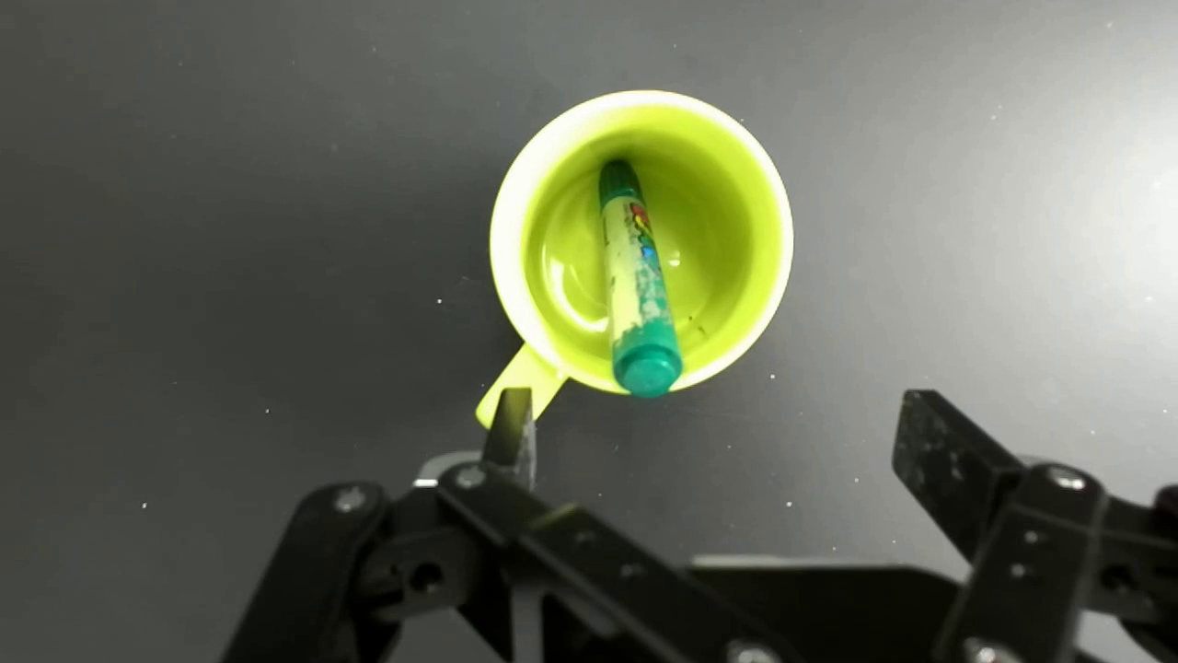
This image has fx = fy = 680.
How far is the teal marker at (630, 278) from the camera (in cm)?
21.5
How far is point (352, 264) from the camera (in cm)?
28.8
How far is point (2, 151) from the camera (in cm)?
28.7
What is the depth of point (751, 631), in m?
0.073
